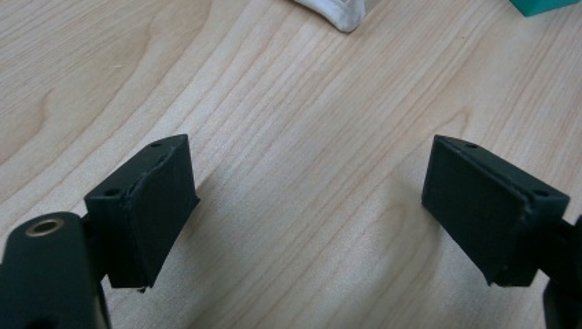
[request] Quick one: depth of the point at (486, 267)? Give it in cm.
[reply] About 6.9 cm.
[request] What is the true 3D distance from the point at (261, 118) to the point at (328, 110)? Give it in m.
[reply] About 0.027 m.
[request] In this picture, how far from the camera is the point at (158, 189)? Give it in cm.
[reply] About 6.6 cm.
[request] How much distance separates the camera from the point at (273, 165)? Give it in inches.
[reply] About 4.3 in.
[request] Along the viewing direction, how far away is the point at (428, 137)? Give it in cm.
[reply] About 11.5 cm.
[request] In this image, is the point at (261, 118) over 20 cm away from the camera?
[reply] No.
